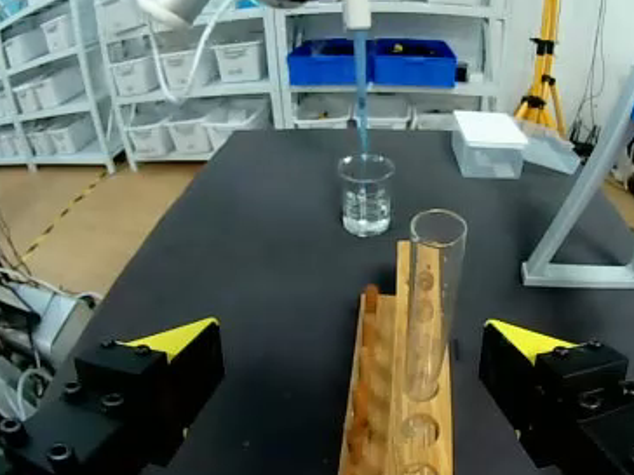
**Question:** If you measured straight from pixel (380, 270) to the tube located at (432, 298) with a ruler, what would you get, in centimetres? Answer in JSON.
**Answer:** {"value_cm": 26.8}

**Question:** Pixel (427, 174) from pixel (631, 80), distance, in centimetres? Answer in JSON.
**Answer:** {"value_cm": 36.3}

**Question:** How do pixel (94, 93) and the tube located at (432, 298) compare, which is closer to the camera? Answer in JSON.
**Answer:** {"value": "tube located at (432, 298)"}

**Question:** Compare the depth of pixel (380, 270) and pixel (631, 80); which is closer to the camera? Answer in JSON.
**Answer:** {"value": "pixel (631, 80)"}

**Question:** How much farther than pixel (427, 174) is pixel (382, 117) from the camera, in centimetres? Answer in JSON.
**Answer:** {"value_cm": 144.5}

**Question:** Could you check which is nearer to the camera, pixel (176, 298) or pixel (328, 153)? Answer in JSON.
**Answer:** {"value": "pixel (176, 298)"}

